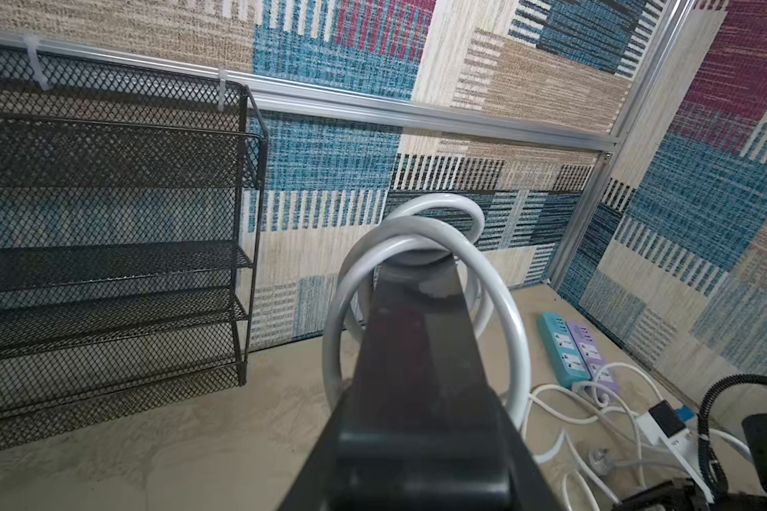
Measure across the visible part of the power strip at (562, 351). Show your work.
Actual size: about 14.3 cm
Edge pixels: (546, 313), (575, 381)
Size in pixels = sqrt((575 - 546)^2 + (381 - 313)^2) = 74 px
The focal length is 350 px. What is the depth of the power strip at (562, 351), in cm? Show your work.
Depth = focal length * actual size / size in pixels = 350 * 14.3 / 74 = 67.6 cm
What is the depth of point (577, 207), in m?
0.87
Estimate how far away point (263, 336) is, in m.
0.53
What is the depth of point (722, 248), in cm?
66.1
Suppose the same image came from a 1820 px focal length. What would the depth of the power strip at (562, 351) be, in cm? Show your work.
Depth = focal length * actual size / size in pixels = 1820 * 14.3 / 74 = 351.7 cm
